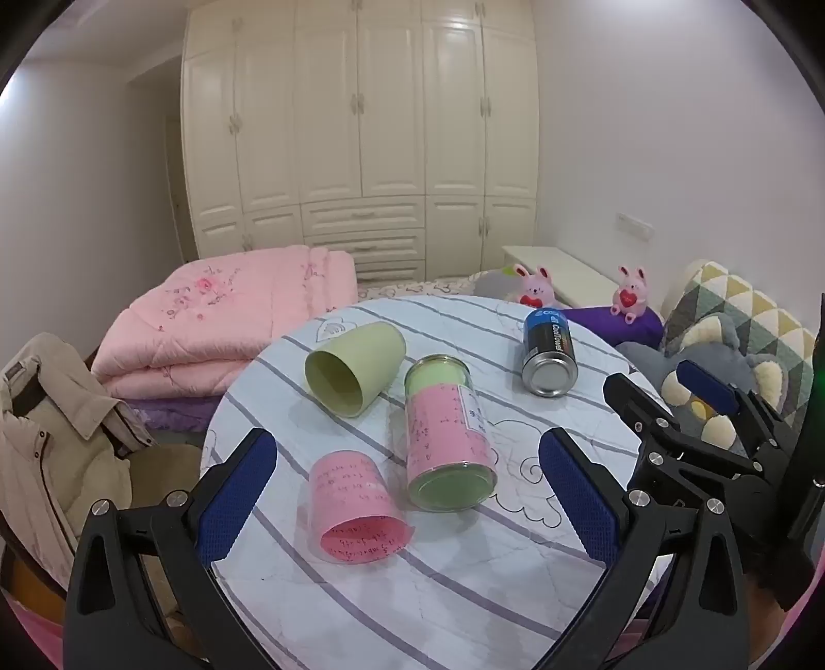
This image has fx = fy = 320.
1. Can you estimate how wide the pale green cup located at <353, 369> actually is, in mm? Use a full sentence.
In reality, the pale green cup located at <353, 369> is 75 mm wide.
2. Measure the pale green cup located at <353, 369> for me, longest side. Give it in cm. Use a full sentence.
The maximum extent of the pale green cup located at <353, 369> is roughly 12.0 cm.
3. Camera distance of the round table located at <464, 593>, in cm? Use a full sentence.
In camera coordinates, the round table located at <464, 593> has a depth of 16.4 cm.
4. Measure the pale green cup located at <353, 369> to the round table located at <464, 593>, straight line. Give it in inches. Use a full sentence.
From the pale green cup located at <353, 369> to the round table located at <464, 593> it is 8.4 in.
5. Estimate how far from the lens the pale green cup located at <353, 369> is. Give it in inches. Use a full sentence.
In camera coordinates, the pale green cup located at <353, 369> has a depth of 11.5 in.
